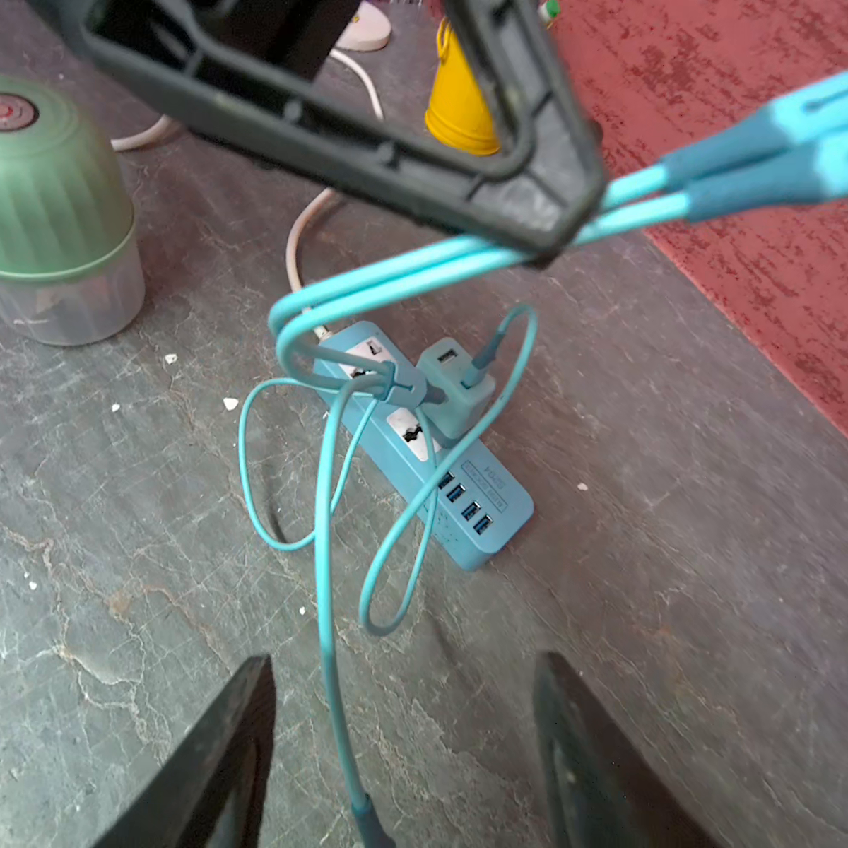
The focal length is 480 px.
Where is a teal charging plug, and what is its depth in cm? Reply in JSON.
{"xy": [446, 360], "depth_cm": 25.6}
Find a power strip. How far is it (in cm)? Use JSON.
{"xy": [484, 499], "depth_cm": 27.2}
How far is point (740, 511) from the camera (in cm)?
35.4
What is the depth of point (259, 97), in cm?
7.3
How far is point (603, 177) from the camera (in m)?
0.07
